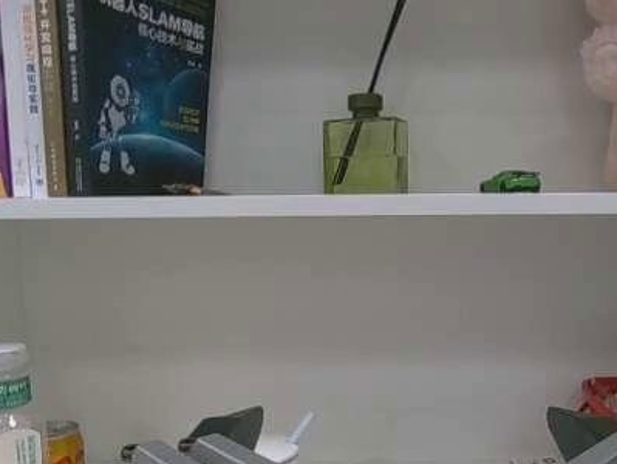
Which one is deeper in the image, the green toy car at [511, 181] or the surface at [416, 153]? the surface at [416, 153]
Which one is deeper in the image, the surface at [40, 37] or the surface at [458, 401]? the surface at [458, 401]
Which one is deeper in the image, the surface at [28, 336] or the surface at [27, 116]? the surface at [28, 336]
